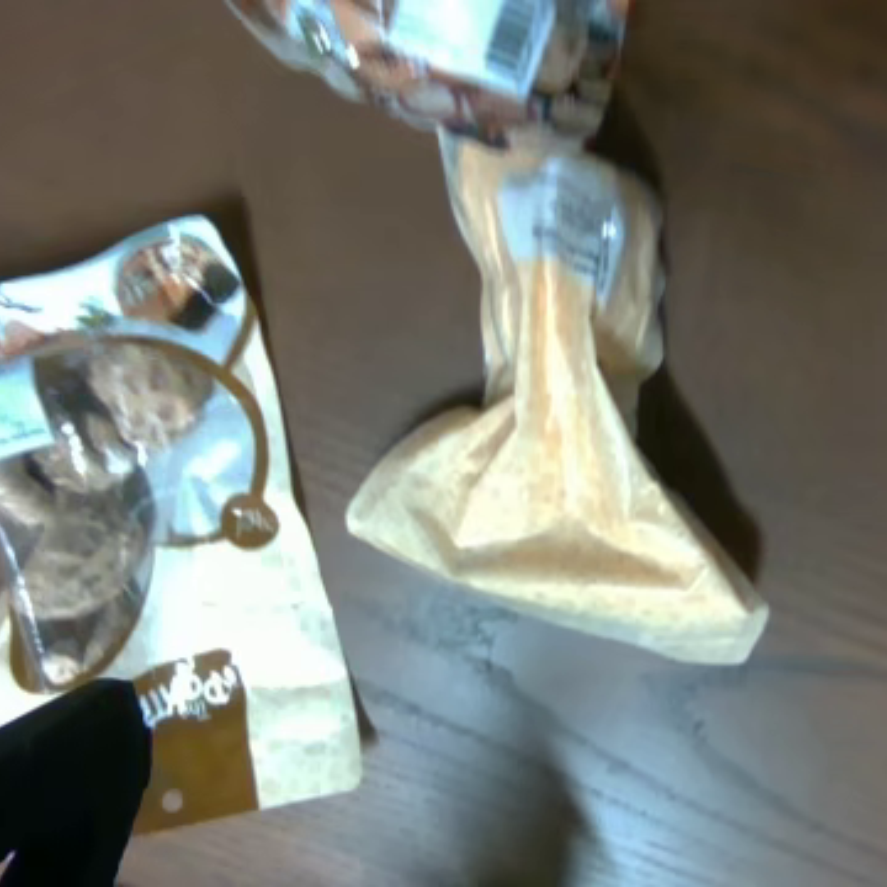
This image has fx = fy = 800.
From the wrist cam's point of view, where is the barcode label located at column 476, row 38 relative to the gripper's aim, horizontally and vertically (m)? 0.015 m to the left, then 0.077 m up
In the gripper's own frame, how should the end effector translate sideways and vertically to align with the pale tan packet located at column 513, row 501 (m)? 0.003 m to the left, then 0.065 m down
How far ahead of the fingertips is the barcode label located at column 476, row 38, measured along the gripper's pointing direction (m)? 0.221 m
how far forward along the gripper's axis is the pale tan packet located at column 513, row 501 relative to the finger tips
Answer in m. 0.166 m
